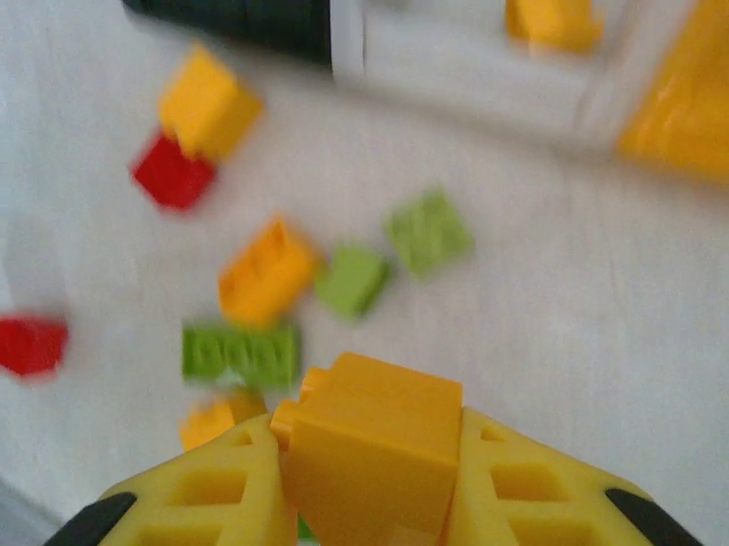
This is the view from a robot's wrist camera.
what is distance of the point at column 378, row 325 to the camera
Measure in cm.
22.4 cm
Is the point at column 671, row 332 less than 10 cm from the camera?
no
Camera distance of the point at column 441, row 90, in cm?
18.6 cm
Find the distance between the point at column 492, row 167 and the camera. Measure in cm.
21.0 cm
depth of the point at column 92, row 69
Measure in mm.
271 mm
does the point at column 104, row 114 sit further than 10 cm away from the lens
yes
